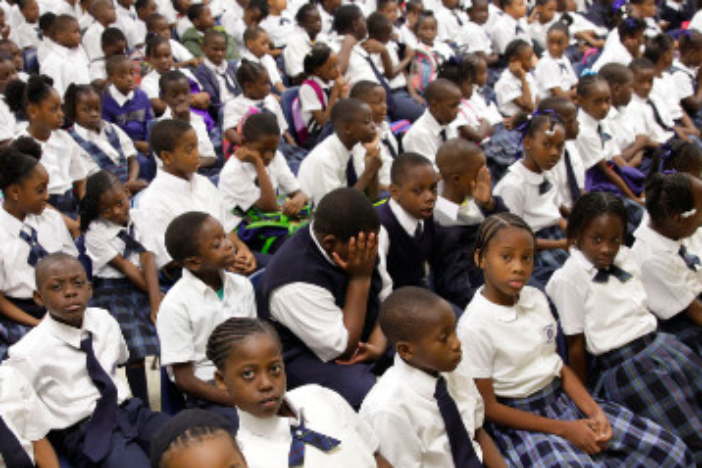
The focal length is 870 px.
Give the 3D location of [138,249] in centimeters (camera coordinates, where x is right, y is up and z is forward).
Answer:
(-83, -6, 334)

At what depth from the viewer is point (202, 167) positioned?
182 inches

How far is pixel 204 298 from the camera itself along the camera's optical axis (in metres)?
2.68

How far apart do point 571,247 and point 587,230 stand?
0.47 ft

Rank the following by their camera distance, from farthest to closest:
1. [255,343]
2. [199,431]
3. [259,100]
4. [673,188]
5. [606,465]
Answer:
[259,100] > [673,188] > [606,465] > [255,343] > [199,431]

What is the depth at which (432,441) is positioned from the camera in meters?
2.17

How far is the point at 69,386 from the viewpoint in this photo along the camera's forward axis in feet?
8.22

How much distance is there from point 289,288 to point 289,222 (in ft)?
3.75

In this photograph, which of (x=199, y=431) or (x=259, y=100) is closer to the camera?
(x=199, y=431)

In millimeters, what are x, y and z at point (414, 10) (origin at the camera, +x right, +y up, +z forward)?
(507, 1809, 7276)

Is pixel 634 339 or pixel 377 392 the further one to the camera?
pixel 634 339

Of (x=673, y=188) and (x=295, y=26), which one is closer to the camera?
(x=673, y=188)

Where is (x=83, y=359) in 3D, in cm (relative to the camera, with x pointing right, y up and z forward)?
(-80, -38, 253)

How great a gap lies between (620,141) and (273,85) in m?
2.40

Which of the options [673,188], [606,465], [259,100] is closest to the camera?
[606,465]

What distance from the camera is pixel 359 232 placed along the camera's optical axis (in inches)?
105

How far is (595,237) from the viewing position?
8.77ft

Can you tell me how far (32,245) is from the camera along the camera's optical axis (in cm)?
312

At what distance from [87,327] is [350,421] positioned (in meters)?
0.99

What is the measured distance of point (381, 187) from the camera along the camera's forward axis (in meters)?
4.09

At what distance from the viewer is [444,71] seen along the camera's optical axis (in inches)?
211

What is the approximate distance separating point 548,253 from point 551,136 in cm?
49

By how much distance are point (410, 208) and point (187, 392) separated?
102 cm
